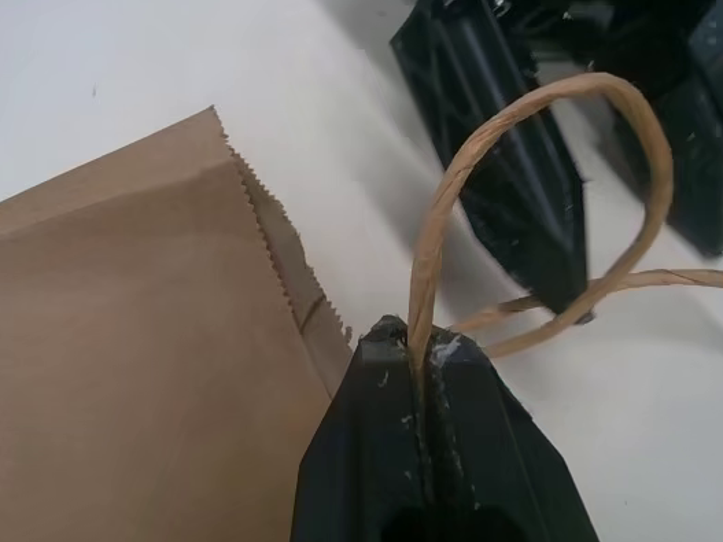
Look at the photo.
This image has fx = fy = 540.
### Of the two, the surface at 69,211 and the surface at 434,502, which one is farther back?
the surface at 69,211

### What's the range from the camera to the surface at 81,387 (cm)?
roughly 11.2 cm

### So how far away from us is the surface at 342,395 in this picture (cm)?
roughly 7.6 cm

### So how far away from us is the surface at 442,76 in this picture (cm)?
roughly 12.5 cm

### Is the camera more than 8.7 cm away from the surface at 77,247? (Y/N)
Y

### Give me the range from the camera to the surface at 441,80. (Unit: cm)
roughly 12.6 cm

